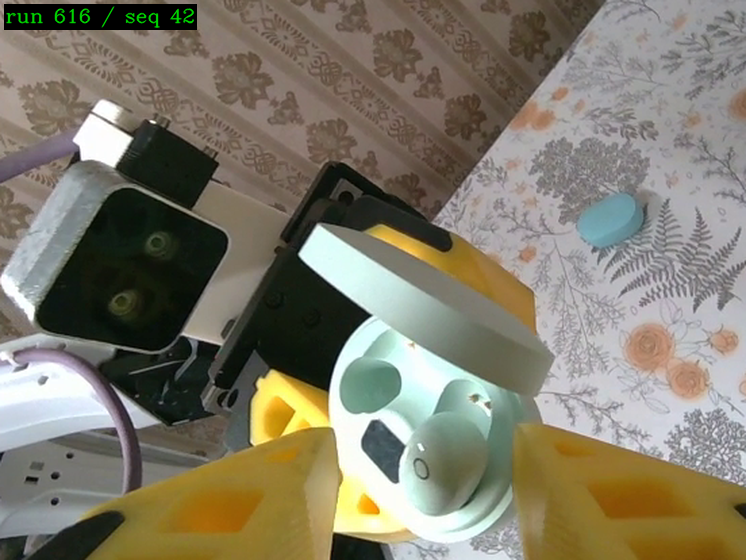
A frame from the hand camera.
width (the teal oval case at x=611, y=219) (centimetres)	6.2
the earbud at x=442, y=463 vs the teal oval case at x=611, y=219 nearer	earbud
